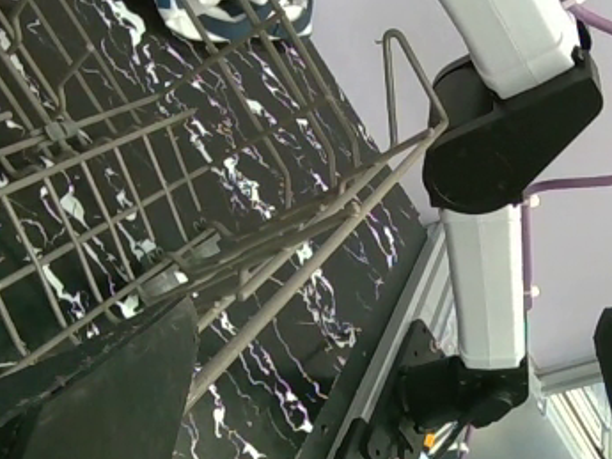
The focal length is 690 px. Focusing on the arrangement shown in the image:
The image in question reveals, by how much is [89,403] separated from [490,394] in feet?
1.781

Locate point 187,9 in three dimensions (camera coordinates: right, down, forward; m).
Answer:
(-0.098, -0.184, 0.599)

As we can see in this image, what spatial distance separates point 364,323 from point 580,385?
44.9 centimetres

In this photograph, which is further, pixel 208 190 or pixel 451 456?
pixel 451 456

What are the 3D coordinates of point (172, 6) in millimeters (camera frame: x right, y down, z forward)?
(-110, -189, 605)

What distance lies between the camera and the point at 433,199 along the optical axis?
43.8cm

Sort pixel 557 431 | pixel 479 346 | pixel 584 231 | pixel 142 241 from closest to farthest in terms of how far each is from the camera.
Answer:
pixel 142 241 < pixel 479 346 < pixel 584 231 < pixel 557 431

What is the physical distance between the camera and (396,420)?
654 millimetres

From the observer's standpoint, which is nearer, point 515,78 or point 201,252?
point 515,78

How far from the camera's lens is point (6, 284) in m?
0.408

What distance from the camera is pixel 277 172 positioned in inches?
26.36

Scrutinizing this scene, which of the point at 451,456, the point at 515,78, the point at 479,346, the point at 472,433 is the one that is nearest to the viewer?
the point at 515,78

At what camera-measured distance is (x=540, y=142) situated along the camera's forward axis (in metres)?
0.390

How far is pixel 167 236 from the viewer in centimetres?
53.4

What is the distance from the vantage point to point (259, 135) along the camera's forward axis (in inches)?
25.43

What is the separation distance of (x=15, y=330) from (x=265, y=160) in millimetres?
301

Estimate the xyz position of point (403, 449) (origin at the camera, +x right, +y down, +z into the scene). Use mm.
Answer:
(93, 208, 647)

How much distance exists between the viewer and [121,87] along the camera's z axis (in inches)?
21.75

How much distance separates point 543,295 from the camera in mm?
936

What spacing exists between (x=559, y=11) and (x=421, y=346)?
17.73 inches

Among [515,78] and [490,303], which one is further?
[490,303]

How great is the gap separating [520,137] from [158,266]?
26.5cm

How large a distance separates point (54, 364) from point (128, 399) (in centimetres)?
1.4
